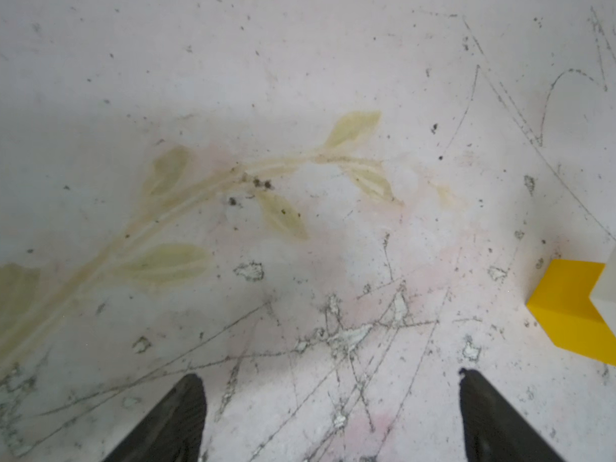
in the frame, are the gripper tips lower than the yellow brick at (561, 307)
Yes.
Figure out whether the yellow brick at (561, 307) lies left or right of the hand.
To center on the yellow brick at (561, 307), the arm must translate right.
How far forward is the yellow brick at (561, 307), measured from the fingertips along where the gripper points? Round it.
Looking down the gripper's axis, the fingertips are behind the yellow brick at (561, 307) by 2 inches.
